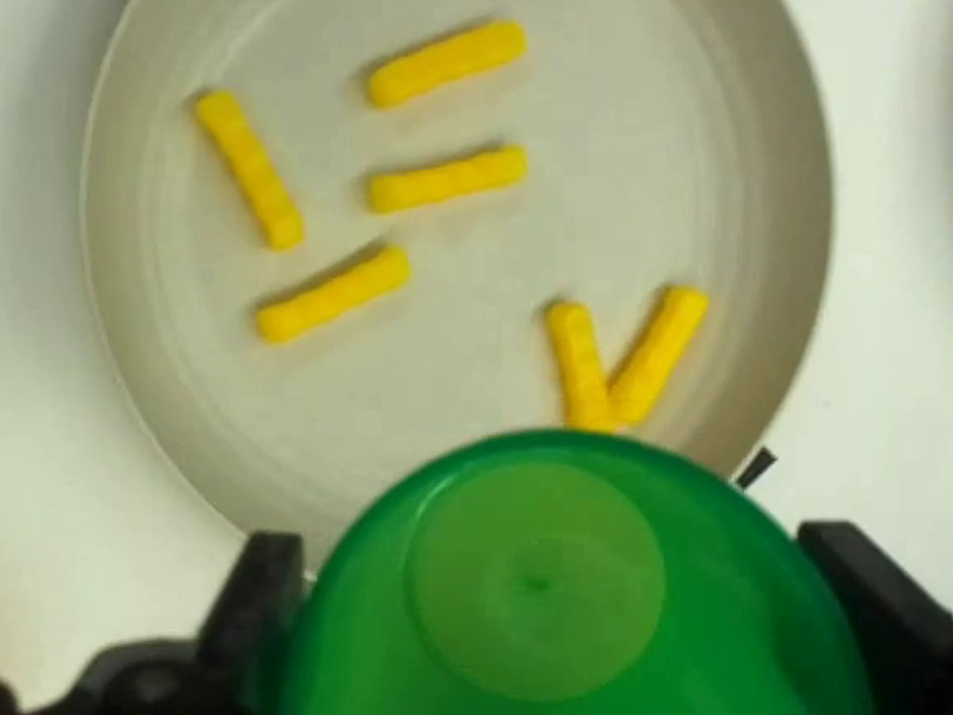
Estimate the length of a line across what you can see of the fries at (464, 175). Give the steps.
Physical size ≈ 5.4 cm
Edges: (368, 198), (526, 161)
Size in the image = √((526 − 368)² + (198 − 161)²) = 162 px
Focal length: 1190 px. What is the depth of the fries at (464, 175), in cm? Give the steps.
Depth = focal length × physical size ÷ size in the image = 1190 × 5.4 ÷ 162 = 39.7 cm
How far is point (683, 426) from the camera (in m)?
0.419
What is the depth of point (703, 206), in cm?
41.6
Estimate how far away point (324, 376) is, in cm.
39.6
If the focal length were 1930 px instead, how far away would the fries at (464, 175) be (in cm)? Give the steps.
Depth = focal length × physical size ÷ size in the image = 1930 × 5.4 ÷ 162 = 64.3 cm
